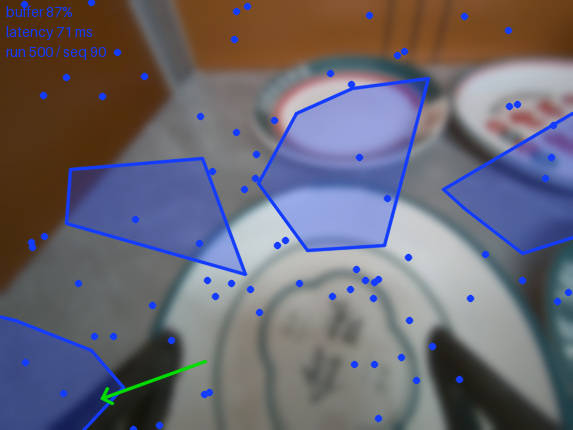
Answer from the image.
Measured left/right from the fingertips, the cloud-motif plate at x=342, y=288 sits 1.1 inches to the right.
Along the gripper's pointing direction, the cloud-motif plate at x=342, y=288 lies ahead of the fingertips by 2.6 inches.
